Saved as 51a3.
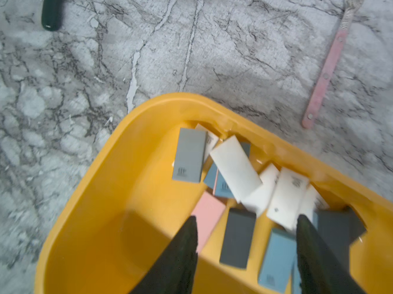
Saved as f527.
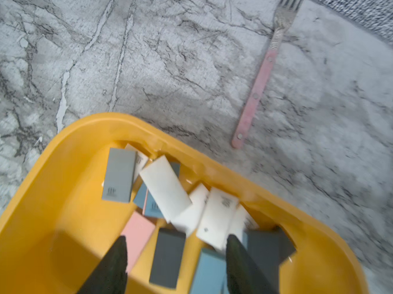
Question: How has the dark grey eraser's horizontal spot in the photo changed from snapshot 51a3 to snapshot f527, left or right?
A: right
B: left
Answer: B

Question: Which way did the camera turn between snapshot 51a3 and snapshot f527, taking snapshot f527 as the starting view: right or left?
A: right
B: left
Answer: B

